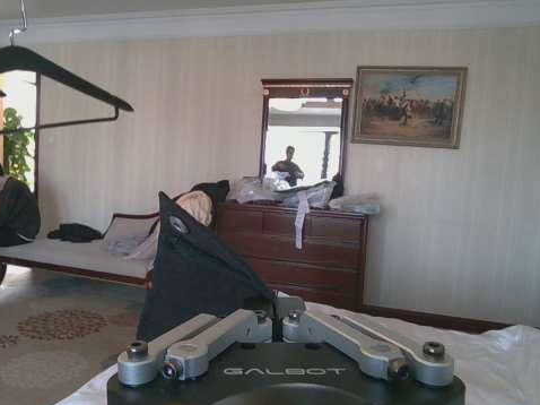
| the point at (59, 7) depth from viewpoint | 3.942 m |
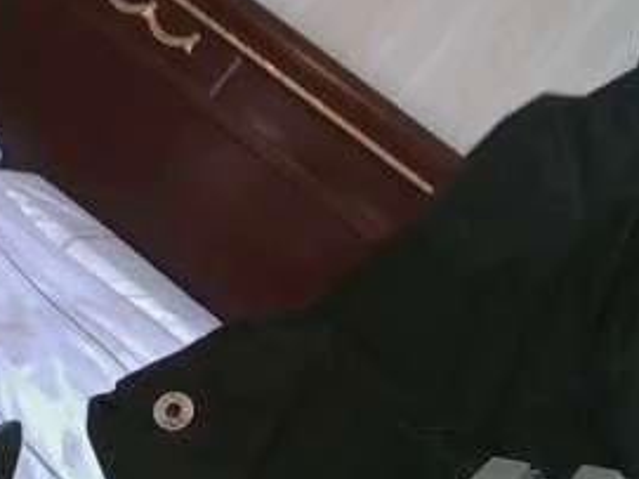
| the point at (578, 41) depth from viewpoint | 1.866 m |
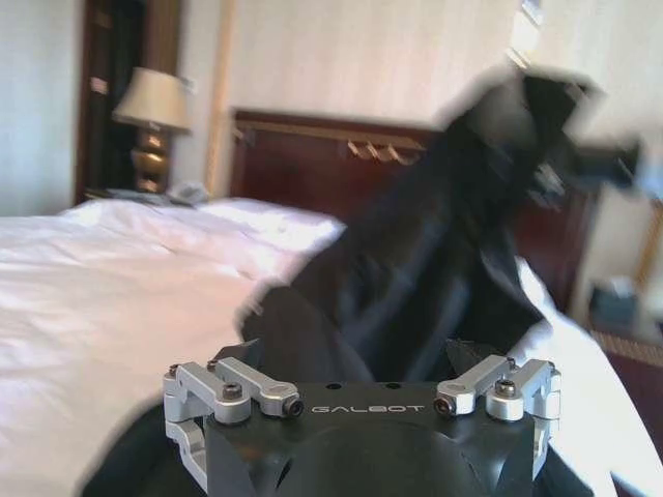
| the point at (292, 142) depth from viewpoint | 2.268 m |
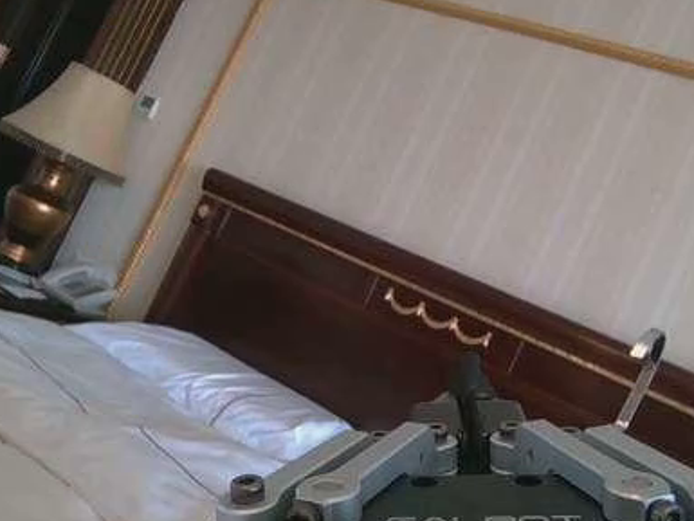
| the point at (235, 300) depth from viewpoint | 2.361 m |
